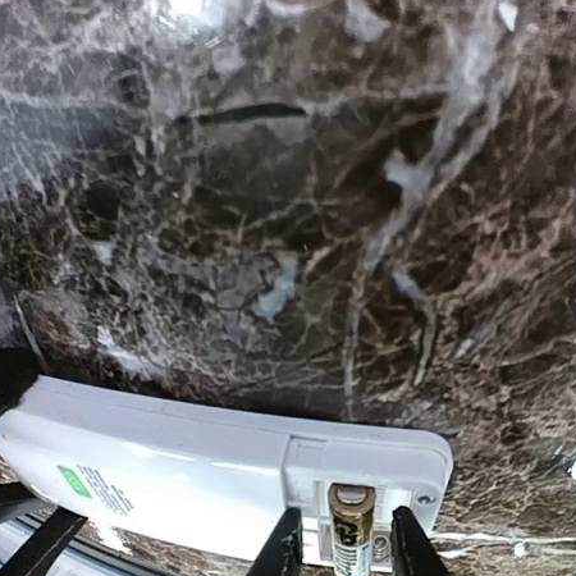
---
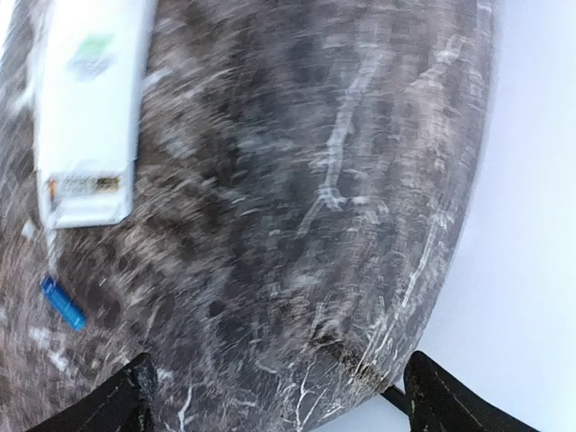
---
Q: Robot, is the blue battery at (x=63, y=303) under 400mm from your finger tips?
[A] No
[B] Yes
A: [B]
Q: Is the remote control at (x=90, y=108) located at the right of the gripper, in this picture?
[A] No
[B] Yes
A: [A]
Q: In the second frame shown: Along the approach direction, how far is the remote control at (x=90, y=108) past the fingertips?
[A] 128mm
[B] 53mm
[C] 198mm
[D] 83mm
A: [D]
